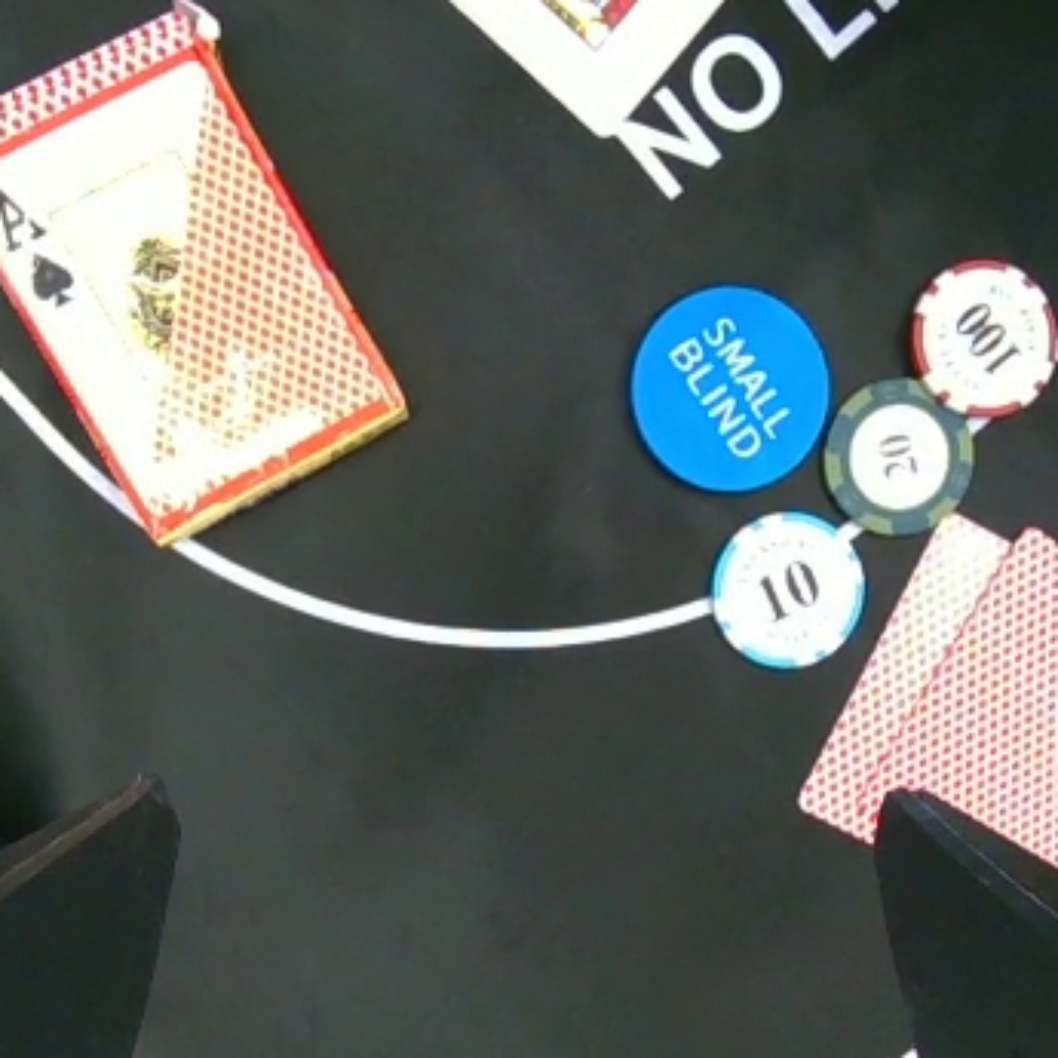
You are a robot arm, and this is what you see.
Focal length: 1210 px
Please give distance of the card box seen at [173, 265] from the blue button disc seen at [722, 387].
approx 13.2 centimetres
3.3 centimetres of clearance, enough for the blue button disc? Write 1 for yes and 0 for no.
0
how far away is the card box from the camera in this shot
Roughly 26.6 centimetres.
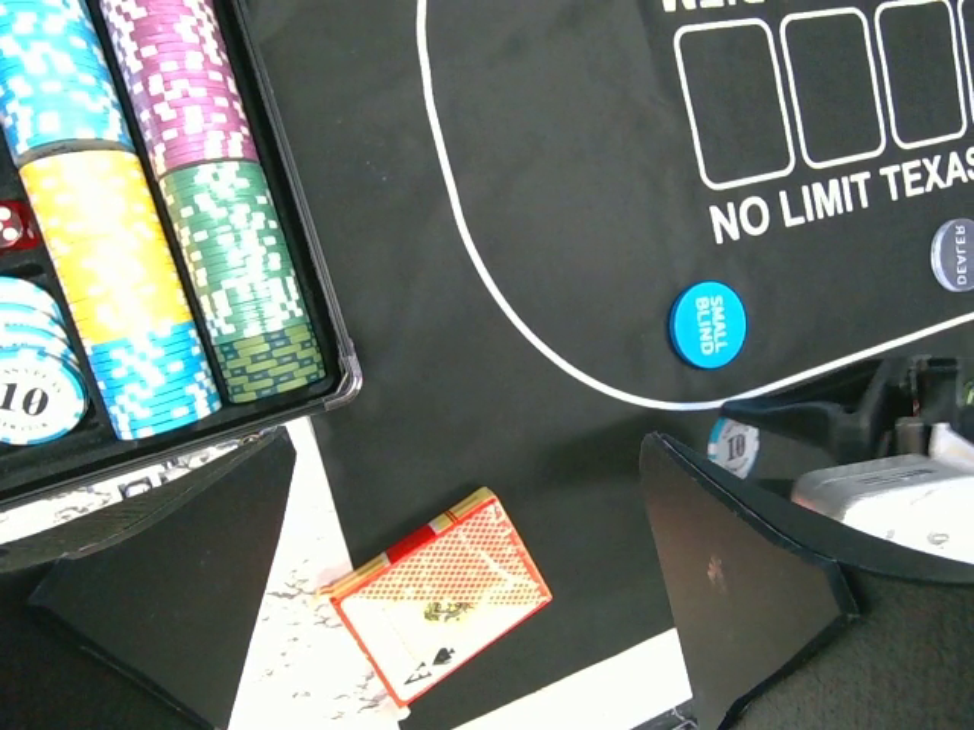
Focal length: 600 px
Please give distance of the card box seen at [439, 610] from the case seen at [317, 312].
approx 15.2 centimetres
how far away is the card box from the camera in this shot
Roughly 28.6 centimetres.
